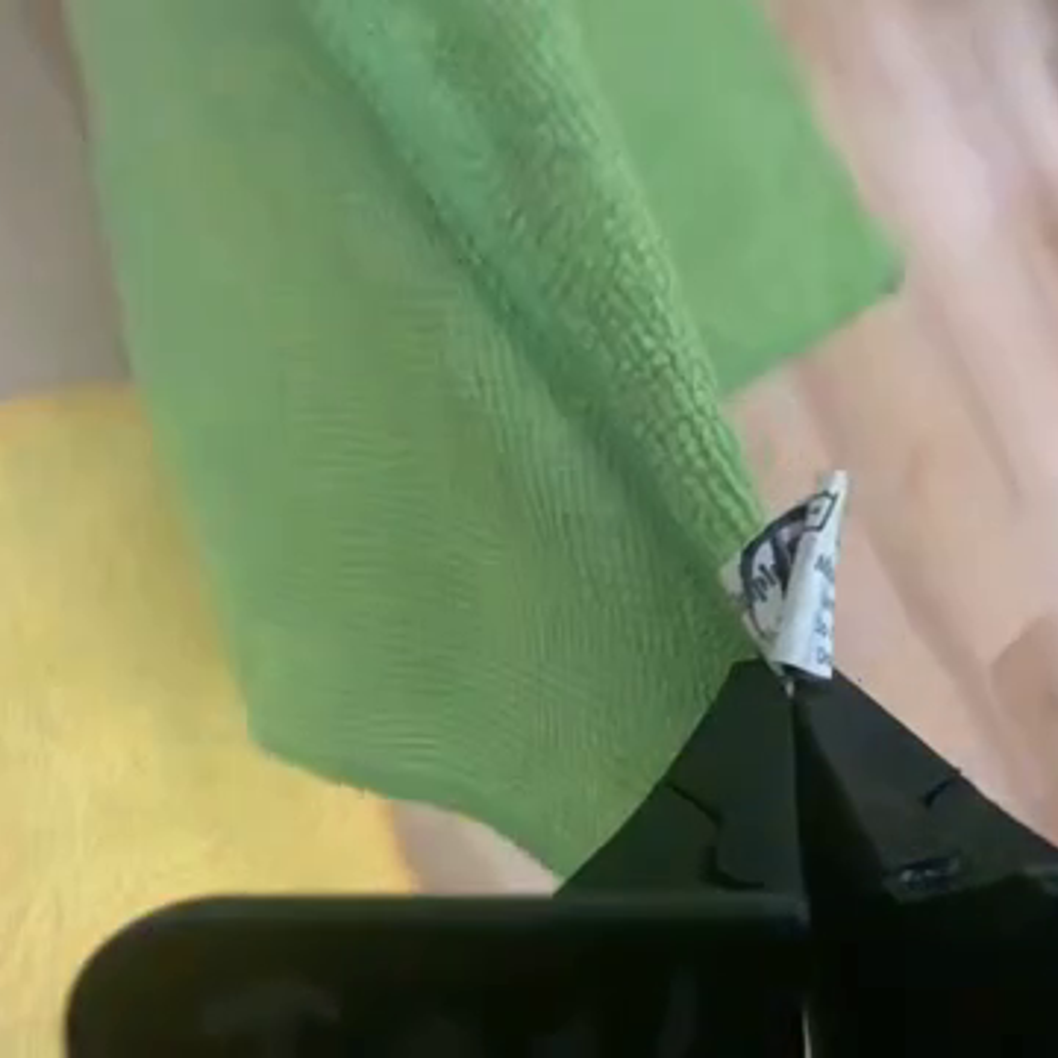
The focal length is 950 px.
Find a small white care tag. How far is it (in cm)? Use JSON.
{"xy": [777, 577], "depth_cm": 10.8}
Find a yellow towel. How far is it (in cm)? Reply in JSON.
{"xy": [7, 783], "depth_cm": 18.2}
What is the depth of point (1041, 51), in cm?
40.1
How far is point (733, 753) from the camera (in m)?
0.079
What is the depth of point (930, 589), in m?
0.322
